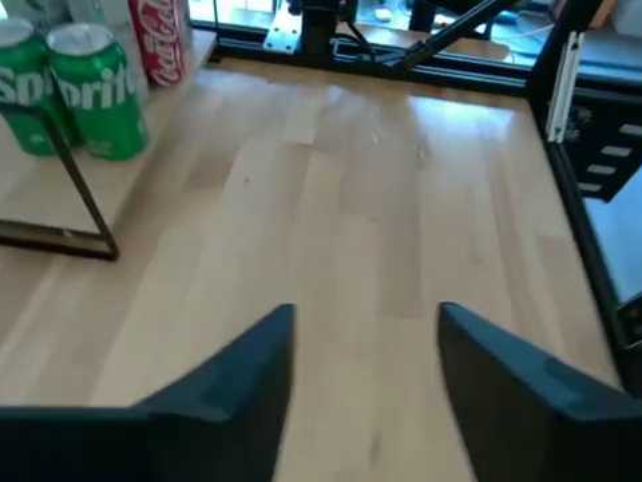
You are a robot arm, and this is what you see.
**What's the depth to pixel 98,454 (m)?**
Roughly 0.036 meters

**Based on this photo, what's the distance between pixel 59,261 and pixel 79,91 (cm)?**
Roughly 16.8 centimeters

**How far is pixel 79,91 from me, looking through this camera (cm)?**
Roughly 39.7 centimeters

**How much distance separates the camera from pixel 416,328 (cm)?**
Roughly 42.3 centimeters

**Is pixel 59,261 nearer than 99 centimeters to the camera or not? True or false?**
True

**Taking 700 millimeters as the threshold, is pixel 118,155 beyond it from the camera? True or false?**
False

